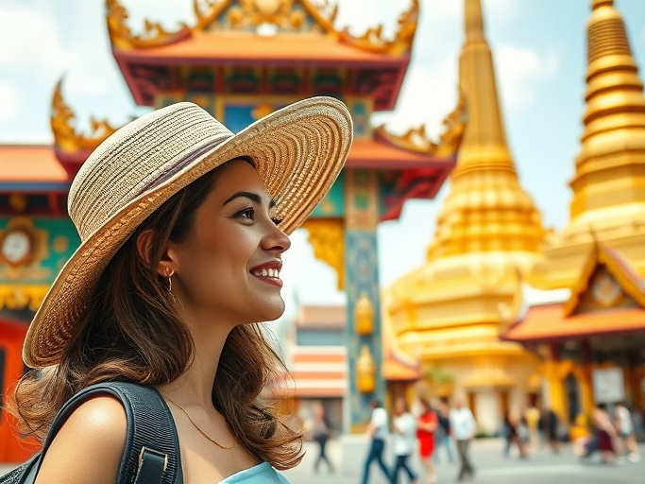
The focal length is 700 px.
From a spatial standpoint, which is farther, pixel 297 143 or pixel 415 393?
pixel 415 393

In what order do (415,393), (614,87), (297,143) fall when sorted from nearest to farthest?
1. (297,143)
2. (614,87)
3. (415,393)

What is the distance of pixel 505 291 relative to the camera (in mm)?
24586

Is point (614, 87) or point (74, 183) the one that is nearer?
point (74, 183)

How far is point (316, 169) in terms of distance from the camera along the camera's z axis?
1.89m

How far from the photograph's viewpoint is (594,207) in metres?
20.9

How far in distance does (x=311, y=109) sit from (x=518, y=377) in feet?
79.3

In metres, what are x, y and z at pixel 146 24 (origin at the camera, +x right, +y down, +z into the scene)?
(-2.83, -3.51, 11.24)

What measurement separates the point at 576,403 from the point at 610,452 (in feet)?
35.5

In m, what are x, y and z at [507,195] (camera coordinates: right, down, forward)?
(7.02, -1.78, 26.89)

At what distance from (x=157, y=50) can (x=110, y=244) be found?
34.0 feet

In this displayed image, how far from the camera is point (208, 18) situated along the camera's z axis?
11832 millimetres

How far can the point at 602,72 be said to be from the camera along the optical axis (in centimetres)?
2190

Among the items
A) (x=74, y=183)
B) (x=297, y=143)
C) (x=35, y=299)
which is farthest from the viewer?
(x=35, y=299)

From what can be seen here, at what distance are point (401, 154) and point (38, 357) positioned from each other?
375 inches

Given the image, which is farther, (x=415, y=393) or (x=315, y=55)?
(x=415, y=393)

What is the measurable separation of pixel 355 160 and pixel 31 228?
5.28m

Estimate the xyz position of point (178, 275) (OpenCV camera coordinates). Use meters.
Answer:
(-0.29, 0.07, 1.42)

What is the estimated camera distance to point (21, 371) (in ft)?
37.9

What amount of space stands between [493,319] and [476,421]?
11.9 ft

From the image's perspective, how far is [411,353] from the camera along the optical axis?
84.5 feet

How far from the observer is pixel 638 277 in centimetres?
1630

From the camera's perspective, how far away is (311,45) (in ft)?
37.7
